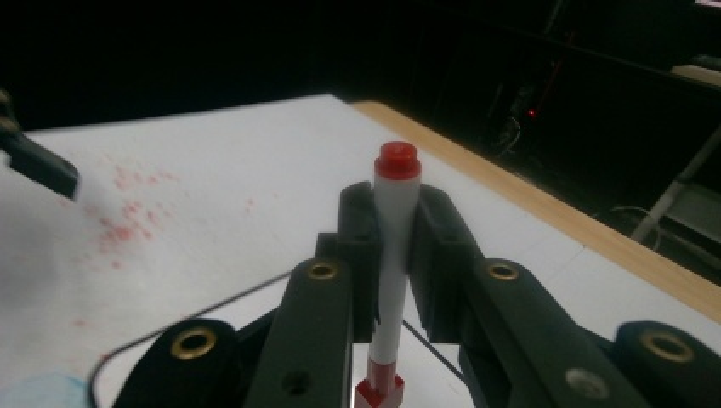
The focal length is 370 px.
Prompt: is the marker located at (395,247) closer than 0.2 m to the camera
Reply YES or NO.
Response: YES

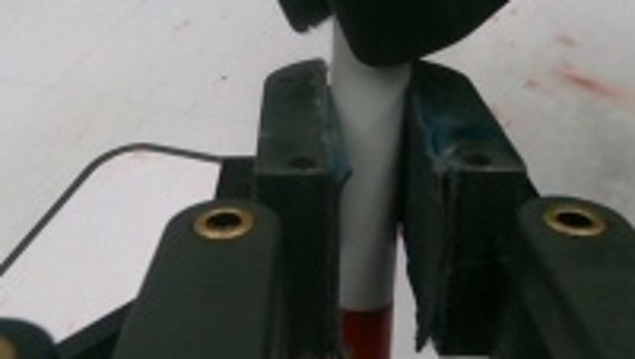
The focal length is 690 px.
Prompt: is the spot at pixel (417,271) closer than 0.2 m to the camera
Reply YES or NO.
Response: YES

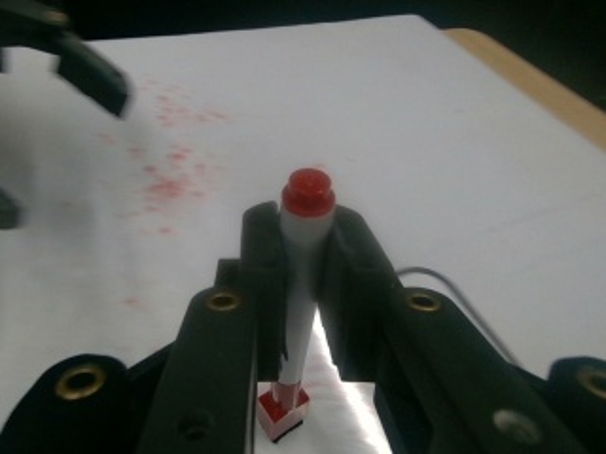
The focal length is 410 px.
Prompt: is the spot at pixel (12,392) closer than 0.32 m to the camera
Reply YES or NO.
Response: YES

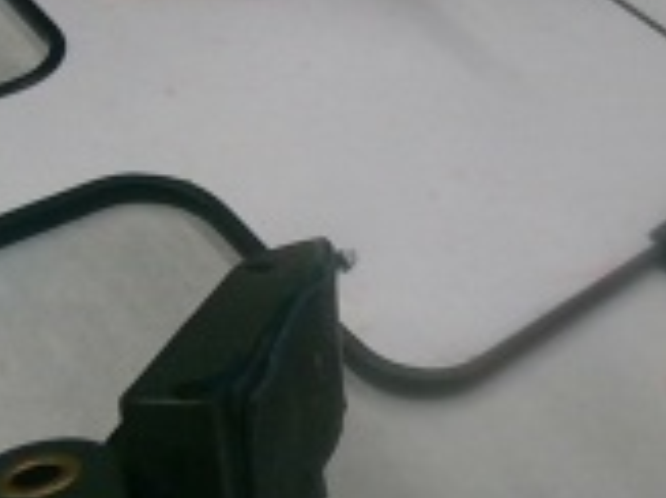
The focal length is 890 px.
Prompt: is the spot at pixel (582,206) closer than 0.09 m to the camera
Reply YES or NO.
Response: NO

